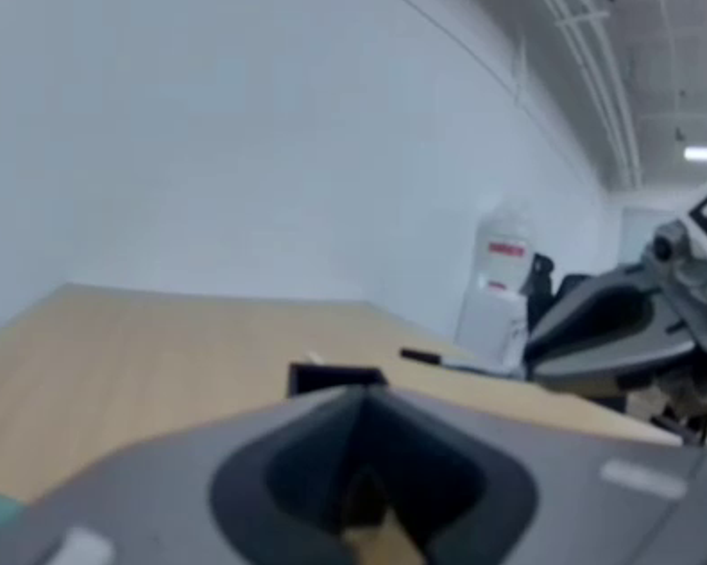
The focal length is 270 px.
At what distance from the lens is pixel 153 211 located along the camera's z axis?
24.82 inches

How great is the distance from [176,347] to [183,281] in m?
0.367

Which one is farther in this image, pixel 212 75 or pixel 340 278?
pixel 340 278

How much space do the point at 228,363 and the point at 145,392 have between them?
0.142m

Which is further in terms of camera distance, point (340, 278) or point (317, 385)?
point (340, 278)

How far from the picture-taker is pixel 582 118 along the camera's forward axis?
1976 millimetres

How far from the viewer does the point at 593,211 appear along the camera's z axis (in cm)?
253.4

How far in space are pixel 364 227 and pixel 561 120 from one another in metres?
2.202

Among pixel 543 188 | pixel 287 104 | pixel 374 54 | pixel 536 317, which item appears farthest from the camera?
pixel 543 188

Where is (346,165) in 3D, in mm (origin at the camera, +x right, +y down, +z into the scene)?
(-27, -409, 885)

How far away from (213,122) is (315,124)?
323mm

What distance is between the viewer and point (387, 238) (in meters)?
1.055

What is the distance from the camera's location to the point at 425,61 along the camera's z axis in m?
0.935

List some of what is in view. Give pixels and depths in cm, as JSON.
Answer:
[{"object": "holder", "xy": [339, 376], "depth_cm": 24.8}]

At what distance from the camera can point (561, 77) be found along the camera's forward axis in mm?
1589

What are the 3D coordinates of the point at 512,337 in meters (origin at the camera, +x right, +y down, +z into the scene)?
(0.786, 0.285, 1.223)

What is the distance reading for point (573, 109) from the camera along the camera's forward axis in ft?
6.019

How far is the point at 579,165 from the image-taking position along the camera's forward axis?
2.044m
